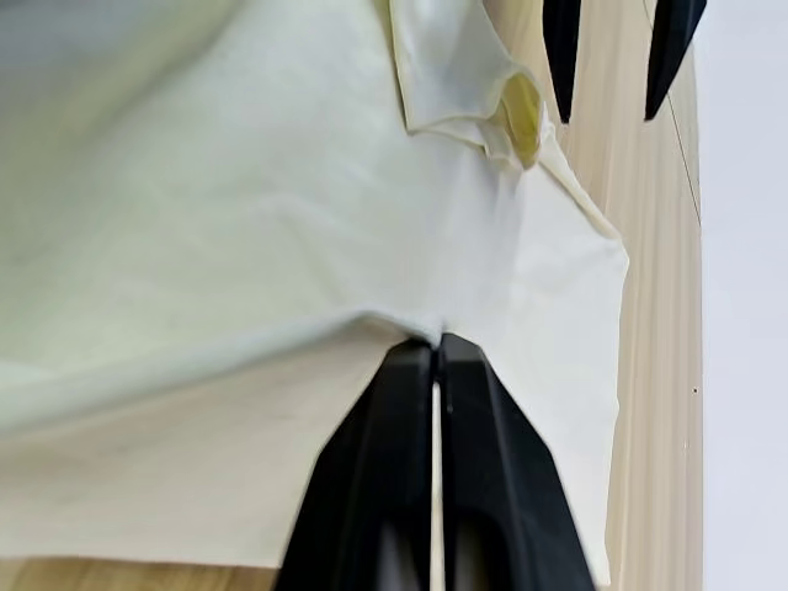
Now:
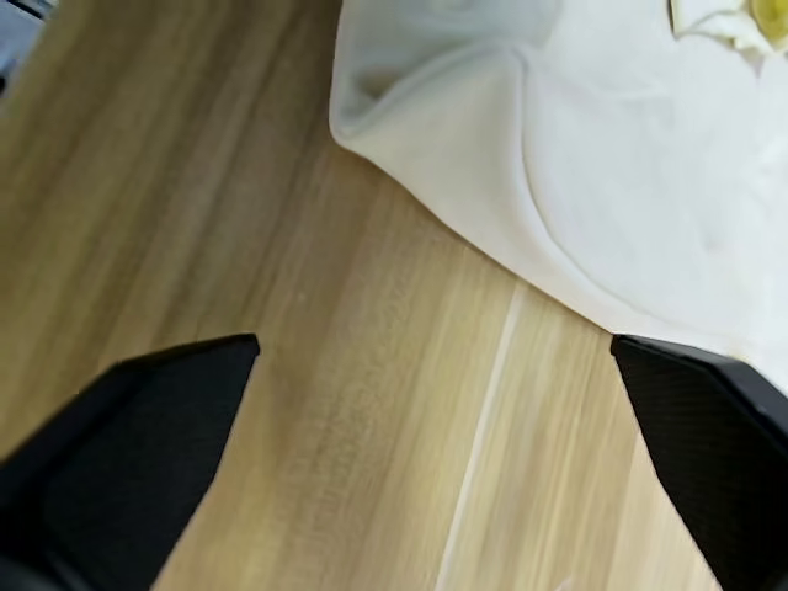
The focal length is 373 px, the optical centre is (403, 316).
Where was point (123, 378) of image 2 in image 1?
on the gripper
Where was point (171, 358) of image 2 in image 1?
on the gripper
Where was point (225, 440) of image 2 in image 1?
on the gripper
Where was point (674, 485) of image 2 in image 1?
on the gripper
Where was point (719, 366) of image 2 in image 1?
on the gripper
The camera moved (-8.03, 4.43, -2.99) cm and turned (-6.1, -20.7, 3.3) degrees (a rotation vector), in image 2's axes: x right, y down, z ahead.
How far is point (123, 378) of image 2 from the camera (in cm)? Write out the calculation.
Same point in image 1: it moves with the camera, so can't triangulate
Depth ≈ 5.9 cm
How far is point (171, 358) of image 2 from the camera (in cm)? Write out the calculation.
Same point in image 1: it moves with the camera, so can't triangulate
Depth ≈ 6.7 cm
